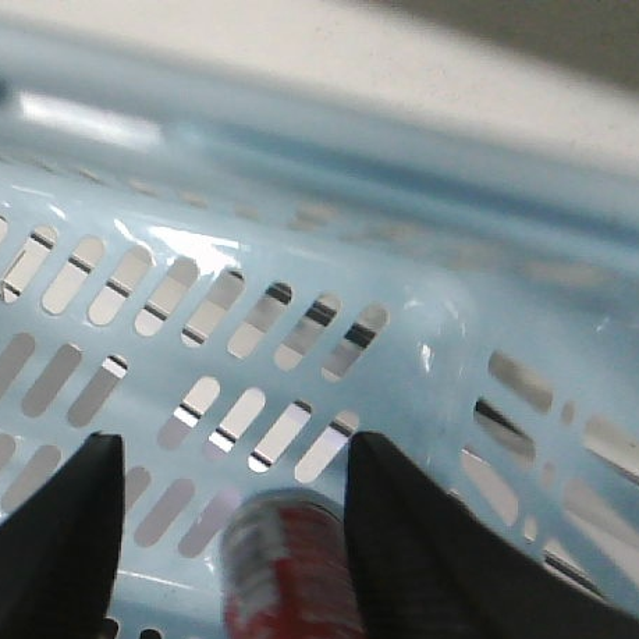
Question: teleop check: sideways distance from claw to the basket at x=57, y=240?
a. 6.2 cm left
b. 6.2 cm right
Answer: a.

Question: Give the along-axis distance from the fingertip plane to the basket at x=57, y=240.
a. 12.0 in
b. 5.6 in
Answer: b.

